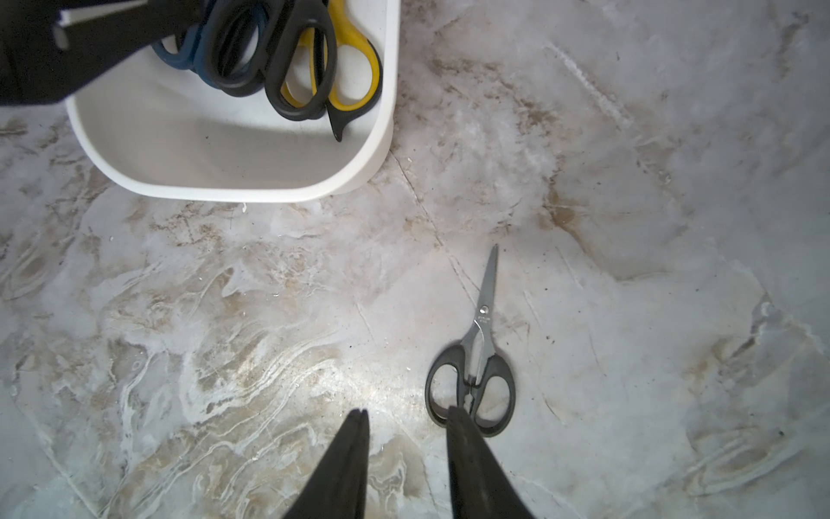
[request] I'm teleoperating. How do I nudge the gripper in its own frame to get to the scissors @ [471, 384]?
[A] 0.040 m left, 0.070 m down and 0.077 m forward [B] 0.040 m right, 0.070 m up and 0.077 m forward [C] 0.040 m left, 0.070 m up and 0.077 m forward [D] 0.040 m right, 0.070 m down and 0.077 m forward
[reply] D
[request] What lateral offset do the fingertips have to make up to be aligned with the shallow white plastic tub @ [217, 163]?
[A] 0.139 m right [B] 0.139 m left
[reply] B
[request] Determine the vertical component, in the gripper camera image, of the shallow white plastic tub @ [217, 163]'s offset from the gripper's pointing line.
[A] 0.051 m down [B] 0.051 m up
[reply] B
